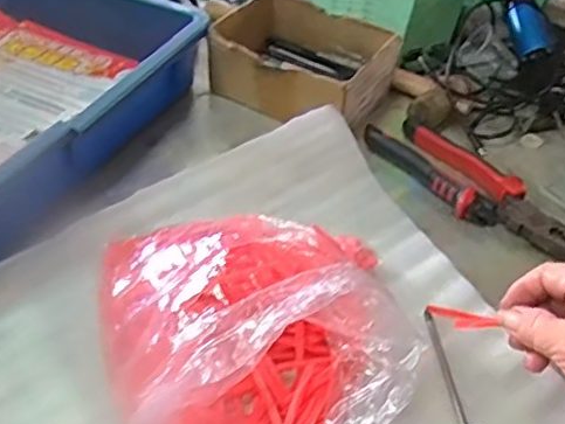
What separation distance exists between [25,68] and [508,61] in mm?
510

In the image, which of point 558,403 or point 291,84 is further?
point 291,84

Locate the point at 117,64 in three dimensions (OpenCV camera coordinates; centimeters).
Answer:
(-17.4, -15.5, 71.8)

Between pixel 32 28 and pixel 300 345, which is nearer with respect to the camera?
pixel 300 345

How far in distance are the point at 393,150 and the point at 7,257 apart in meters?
0.34

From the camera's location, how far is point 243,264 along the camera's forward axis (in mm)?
447

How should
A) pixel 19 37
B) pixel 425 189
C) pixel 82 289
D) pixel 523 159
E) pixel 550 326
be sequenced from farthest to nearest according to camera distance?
pixel 19 37, pixel 523 159, pixel 425 189, pixel 82 289, pixel 550 326

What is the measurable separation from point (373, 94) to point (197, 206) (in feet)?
0.73

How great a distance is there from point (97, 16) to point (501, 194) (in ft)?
1.49

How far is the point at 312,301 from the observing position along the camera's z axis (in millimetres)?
356

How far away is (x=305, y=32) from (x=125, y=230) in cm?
31.1

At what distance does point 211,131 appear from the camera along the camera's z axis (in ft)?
2.21

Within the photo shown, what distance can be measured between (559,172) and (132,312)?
17.23 inches

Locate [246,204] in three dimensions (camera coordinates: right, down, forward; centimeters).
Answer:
(-3.1, -0.6, 58.6)

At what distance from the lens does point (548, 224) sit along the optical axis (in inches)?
21.61

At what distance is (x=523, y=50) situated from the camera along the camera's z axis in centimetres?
76.9

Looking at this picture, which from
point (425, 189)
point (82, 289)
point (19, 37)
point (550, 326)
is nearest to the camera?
point (550, 326)

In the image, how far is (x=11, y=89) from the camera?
0.67 m

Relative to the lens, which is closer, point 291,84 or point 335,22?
point 291,84

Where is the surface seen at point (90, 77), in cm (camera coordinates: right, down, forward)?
(-19.8, -13.9, 70.2)

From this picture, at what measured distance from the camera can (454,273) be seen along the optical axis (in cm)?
52.0

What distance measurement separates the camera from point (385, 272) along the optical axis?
0.51 metres

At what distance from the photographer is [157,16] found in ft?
2.26
